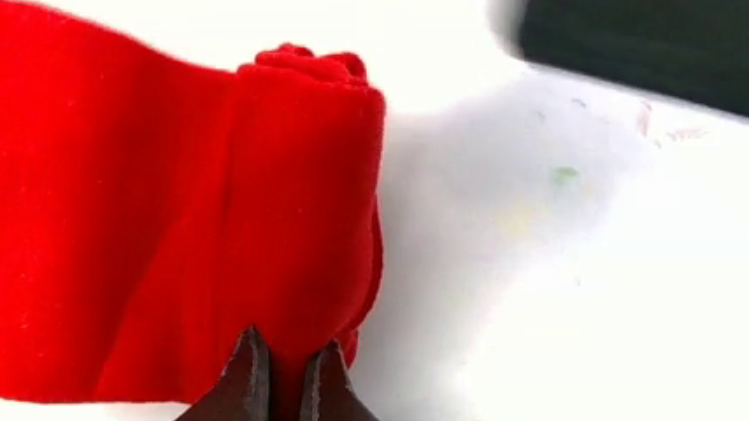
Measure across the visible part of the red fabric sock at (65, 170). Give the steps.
Real size ≈ 8.4 cm
Endpoints: (23, 399), (92, 25)
Size in the image = √((92 − 23)² + (399 − 25)²) = 380 px
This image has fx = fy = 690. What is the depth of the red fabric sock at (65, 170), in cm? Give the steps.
Depth = focal length × real size / size in the image = 690 × 8.4 / 380 = 15.3 cm
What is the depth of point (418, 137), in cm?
17.6
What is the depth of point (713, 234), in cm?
20.2
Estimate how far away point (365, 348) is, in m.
0.178
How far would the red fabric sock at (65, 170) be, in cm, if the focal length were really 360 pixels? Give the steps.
Depth = focal length × real size / size in the image = 360 × 8.4 / 380 = 8.0 cm
